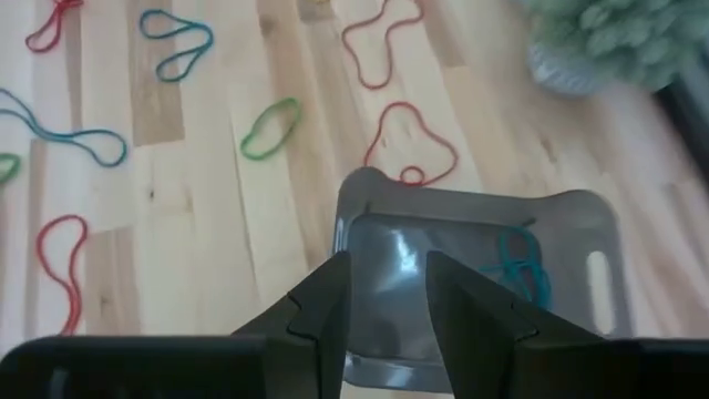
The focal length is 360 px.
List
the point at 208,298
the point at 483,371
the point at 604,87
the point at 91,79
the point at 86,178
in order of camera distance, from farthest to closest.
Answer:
the point at 604,87
the point at 91,79
the point at 86,178
the point at 208,298
the point at 483,371

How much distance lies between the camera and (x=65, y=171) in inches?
12.40

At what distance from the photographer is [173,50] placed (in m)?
0.363

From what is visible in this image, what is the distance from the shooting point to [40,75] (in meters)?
0.343

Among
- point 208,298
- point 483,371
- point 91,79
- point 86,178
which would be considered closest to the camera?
point 483,371

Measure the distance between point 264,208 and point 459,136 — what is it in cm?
20.0

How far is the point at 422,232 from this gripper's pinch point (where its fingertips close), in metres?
0.218

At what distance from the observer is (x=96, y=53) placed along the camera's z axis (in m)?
0.355

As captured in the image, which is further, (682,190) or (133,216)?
(682,190)

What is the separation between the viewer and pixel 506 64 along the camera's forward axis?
0.389 meters

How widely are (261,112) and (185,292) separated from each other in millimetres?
176

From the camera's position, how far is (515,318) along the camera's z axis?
2.57 inches

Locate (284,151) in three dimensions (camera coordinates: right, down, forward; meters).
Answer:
(-0.067, -0.047, 0.337)

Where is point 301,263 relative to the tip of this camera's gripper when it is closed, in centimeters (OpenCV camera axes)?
(-5.6, 3.4, 19.7)

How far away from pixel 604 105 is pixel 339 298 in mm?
425

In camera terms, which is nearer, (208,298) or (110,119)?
(208,298)

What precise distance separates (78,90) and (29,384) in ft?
1.320

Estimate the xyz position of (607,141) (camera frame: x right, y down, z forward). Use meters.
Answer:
(0.259, -0.062, 0.368)

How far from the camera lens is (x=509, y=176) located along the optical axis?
0.346 meters

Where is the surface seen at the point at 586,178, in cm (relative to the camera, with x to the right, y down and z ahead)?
(22.7, -2.2, 35.2)

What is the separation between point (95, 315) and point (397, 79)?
34.1cm

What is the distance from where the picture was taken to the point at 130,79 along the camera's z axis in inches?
13.75

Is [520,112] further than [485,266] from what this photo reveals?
Yes

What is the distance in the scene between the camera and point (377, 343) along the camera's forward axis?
0.291m

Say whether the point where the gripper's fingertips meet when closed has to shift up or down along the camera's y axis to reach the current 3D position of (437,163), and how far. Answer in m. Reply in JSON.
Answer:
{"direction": "up", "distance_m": 0.055}

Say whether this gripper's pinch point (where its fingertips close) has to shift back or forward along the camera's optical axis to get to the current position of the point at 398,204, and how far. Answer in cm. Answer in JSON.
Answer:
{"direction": "forward", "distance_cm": 20.5}

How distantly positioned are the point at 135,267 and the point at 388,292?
0.210m
